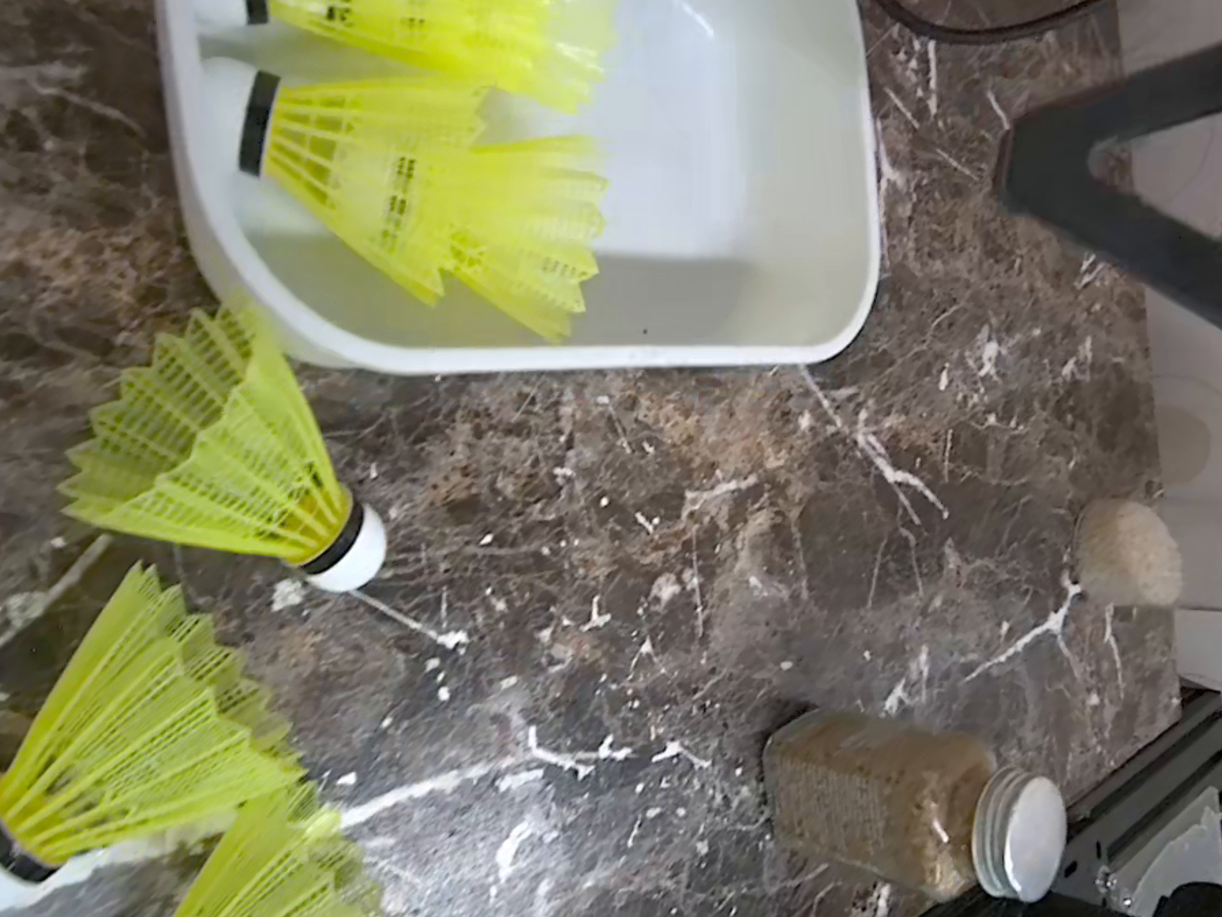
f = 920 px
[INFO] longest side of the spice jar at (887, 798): 11.9 centimeters
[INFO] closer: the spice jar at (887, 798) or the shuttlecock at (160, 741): the shuttlecock
